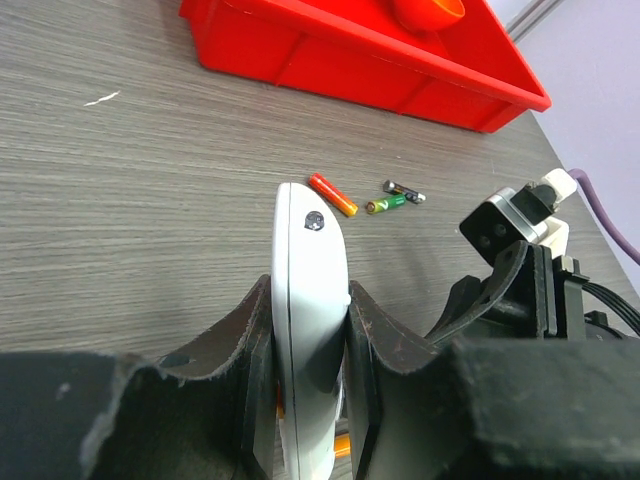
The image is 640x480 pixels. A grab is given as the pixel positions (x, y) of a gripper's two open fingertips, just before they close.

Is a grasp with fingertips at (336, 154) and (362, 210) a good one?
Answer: No

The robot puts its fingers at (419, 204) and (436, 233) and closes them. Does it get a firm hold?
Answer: No

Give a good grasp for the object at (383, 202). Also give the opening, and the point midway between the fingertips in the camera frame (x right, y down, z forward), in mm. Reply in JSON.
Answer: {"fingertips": [[374, 163], [407, 231]], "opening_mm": 69, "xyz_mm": [60, -40, 340]}

